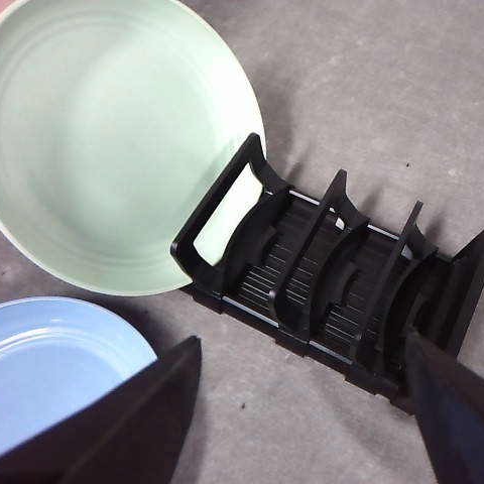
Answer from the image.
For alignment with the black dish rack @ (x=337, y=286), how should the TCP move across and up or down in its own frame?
1.0 inches right and 3.1 inches down

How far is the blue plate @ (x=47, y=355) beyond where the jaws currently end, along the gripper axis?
6.6 inches

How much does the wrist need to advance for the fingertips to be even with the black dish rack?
7.6 inches

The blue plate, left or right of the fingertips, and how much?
7.1 inches left

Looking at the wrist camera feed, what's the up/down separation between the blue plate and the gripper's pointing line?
4.7 inches down

